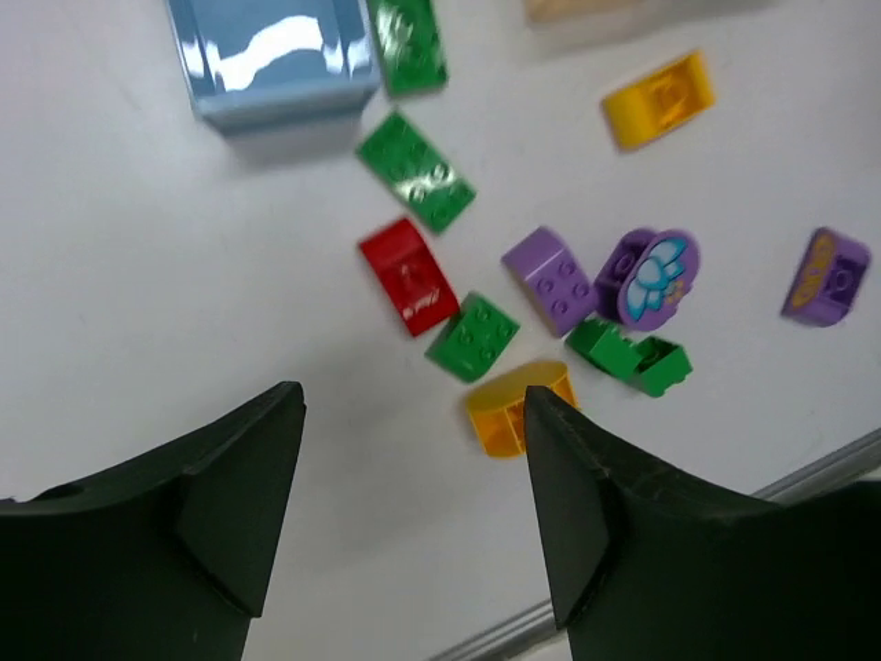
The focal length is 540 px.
Q1. Using the red lego near column 395, row 251 as the origin, is the yellow lego near column 665, row 99 up or down along the image's vertical axis?
A1. up

Q2. Imagine someone sliding the red lego near column 395, row 251 over to the yellow lego near column 665, row 99. Right or left, in the image?
A2. right

Q3. Does the yellow lego near column 665, row 99 measure over 1 centimetre across? Return a boolean.
A3. True

Q4. From what you can see, is the red lego near column 395, row 251 too wide to fit between fingers opened to 5 centimetres? Return a boolean.
A4. False

